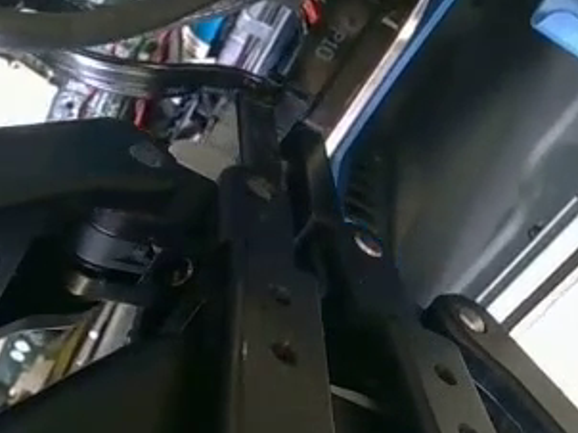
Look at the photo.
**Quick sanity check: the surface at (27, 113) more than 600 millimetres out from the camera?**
no

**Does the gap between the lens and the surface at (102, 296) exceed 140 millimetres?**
no

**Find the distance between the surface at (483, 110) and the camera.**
230 millimetres

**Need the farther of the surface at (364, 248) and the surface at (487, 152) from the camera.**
the surface at (487, 152)

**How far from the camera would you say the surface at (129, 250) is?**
107 millimetres

